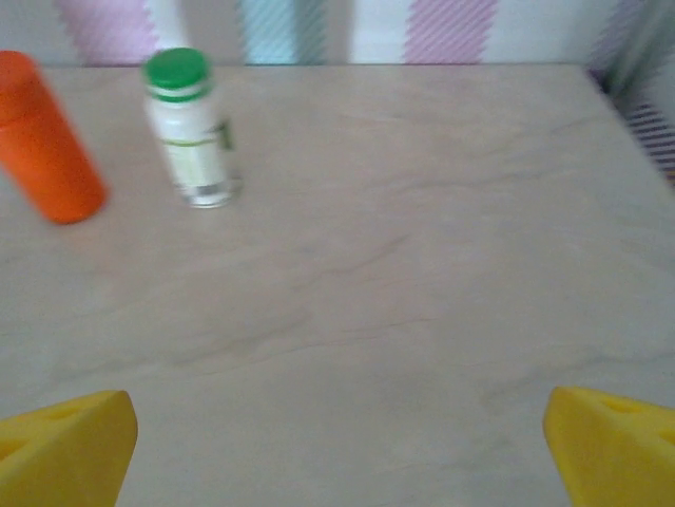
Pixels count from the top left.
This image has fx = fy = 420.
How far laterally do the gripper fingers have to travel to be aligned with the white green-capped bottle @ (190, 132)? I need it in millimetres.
left: 95
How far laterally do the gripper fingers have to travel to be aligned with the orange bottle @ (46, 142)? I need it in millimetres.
left: 186
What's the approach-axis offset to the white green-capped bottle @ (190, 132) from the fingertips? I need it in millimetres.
208
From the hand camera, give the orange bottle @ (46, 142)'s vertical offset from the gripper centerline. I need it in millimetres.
up: 21
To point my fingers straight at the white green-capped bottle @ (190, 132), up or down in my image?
up
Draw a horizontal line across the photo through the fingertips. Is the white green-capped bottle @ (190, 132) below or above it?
above
